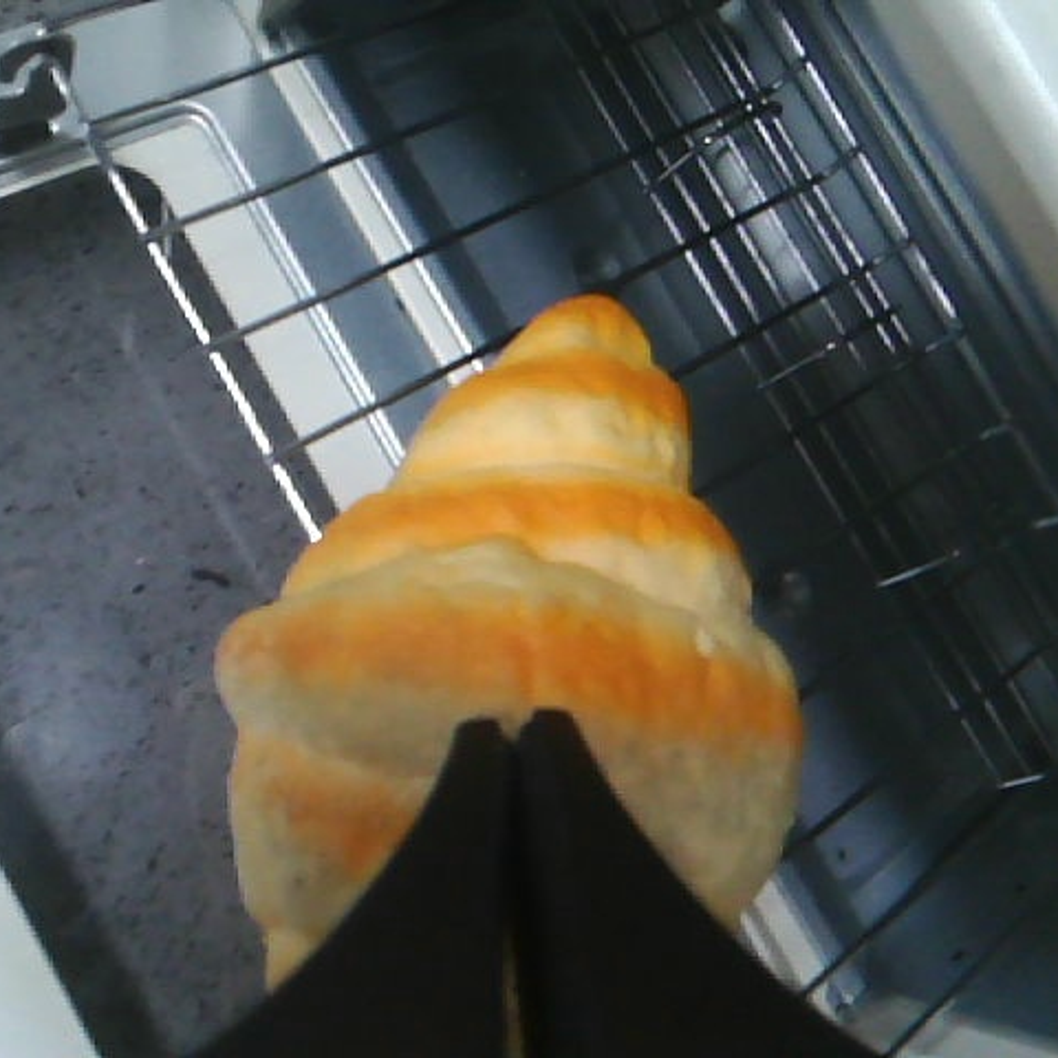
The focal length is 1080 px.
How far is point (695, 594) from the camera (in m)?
0.13
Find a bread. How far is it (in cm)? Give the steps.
Location: (536, 563)
Opposite edges: (217, 666), (748, 600)
Apparent size = √((748 - 217)² + (666 - 600)²) = 535 px
Real size ≈ 6.7 cm
Distance = focal length · real size / apparent size = 1080 · 6.7 / 535 = 13.5 cm
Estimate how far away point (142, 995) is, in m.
0.23
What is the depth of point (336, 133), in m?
0.25
